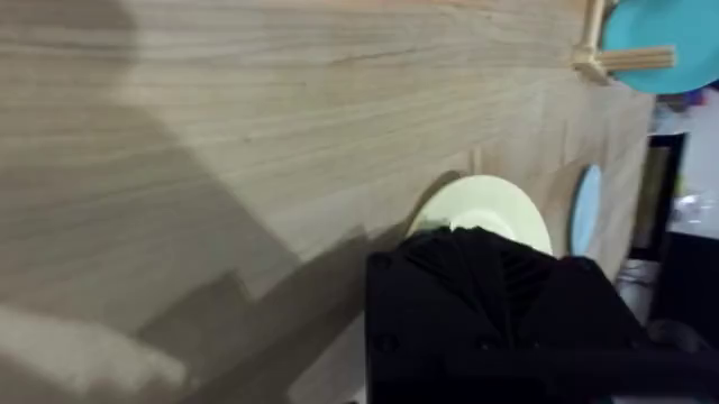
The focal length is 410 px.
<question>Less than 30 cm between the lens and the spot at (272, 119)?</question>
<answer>Yes</answer>
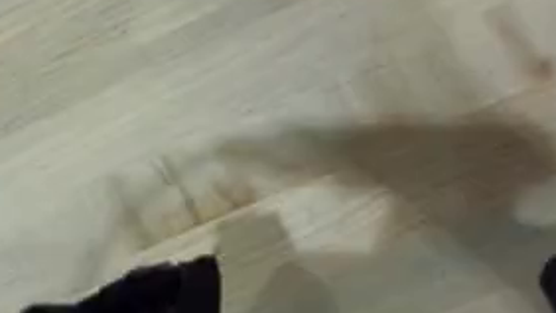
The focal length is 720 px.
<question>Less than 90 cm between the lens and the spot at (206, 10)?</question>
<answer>Yes</answer>
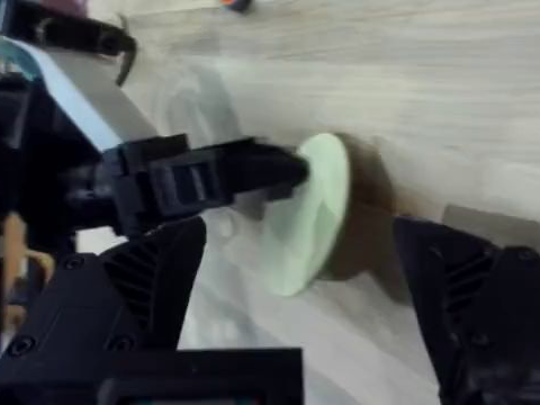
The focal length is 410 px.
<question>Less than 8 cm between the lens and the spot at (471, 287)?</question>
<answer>No</answer>
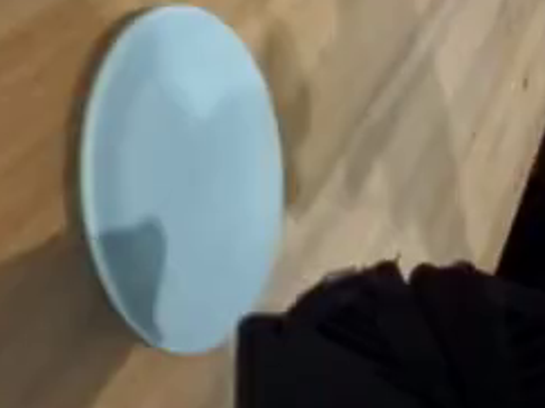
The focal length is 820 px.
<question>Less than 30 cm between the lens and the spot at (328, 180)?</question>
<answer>No</answer>
